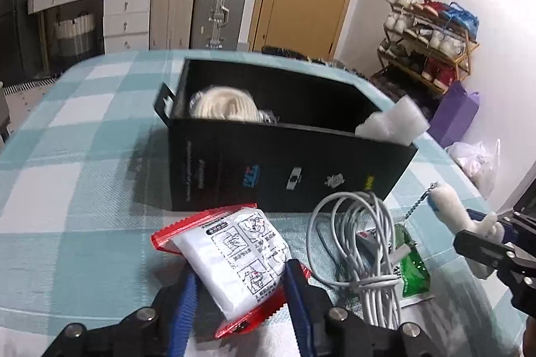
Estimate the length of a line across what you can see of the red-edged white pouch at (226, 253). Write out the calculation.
Real size ~ 6.2 cm
Opposite edges: (196, 214), (272, 313)
Apparent size = sqrt((272 - 196)**2 + (313 - 214)**2) = 125 px
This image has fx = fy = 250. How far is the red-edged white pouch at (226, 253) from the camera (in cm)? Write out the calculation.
Distance from the camera = focal length * real size / apparent size = 250 * 6.2 / 125 = 12.4 cm
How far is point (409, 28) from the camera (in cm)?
105.3
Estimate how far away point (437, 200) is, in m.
0.149
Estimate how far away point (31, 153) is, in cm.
18.7
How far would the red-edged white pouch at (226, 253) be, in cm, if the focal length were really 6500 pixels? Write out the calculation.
Distance from the camera = focal length * real size / apparent size = 6500 * 6.2 / 125 = 322.4 cm
